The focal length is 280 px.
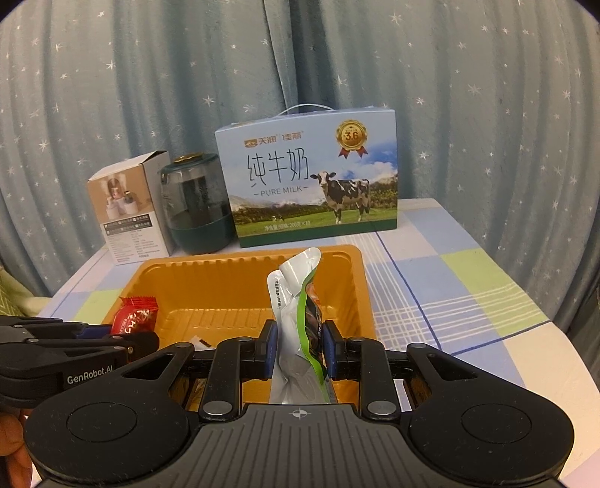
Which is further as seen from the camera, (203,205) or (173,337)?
(203,205)

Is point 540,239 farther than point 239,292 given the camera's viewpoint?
Yes

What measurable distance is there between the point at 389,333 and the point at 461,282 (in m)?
0.134

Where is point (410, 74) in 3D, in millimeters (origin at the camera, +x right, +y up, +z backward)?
(240, 406, -481)

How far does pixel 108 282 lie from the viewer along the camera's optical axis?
43.5 centimetres

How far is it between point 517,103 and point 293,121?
0.681 metres

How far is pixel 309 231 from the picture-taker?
465 millimetres

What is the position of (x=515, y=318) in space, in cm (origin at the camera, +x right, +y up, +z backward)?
(25.4, -7.0, -25.4)

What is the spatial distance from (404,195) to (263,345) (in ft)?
2.015

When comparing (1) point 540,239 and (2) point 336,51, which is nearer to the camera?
(2) point 336,51

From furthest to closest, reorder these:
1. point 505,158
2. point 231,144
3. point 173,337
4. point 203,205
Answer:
point 505,158, point 203,205, point 231,144, point 173,337

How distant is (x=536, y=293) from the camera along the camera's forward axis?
0.793 m

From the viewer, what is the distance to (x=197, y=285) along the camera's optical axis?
1.071 ft

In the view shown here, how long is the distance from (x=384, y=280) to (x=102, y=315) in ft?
1.404

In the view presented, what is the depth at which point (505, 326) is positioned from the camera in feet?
0.824

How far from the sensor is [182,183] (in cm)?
41.3

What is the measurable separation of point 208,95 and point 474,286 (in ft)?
2.234

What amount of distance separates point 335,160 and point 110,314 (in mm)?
369

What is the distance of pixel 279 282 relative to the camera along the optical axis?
14.5 cm

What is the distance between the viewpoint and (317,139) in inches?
15.28

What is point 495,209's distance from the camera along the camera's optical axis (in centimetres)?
64.7

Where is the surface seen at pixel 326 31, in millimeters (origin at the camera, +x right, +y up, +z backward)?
(51, 455, -421)

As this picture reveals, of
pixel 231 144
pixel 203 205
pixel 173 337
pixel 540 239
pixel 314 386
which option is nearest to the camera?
pixel 314 386
